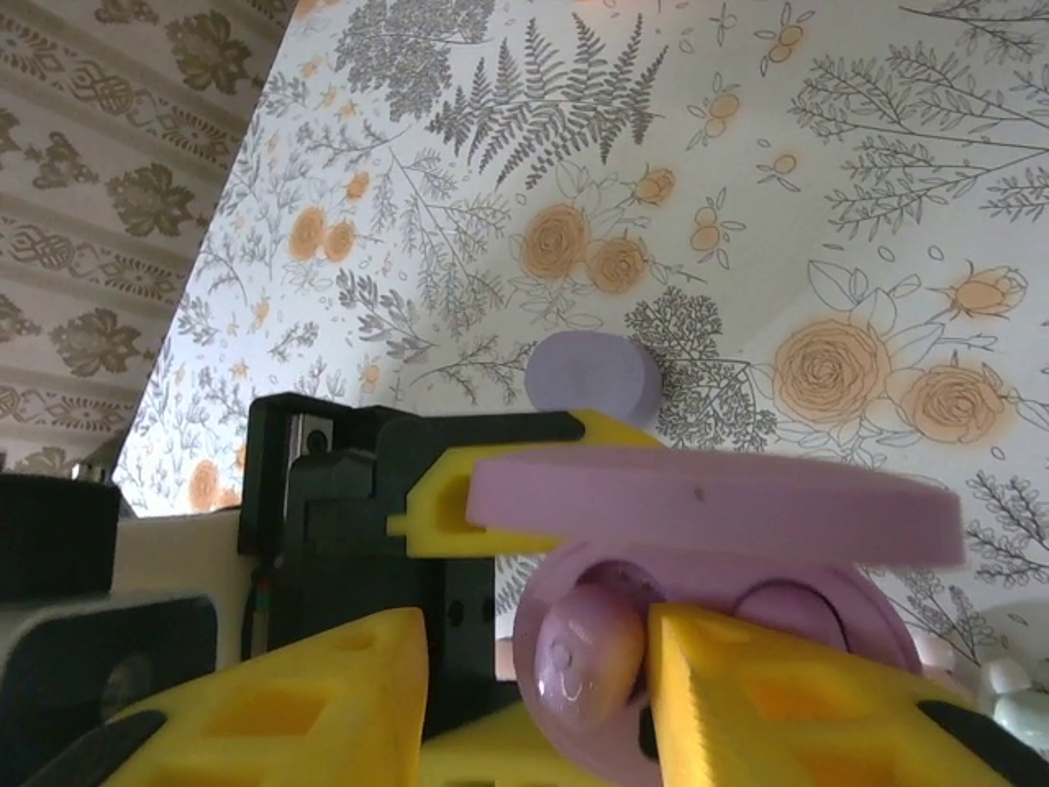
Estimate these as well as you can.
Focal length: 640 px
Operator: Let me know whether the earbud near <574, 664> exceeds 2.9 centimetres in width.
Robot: no
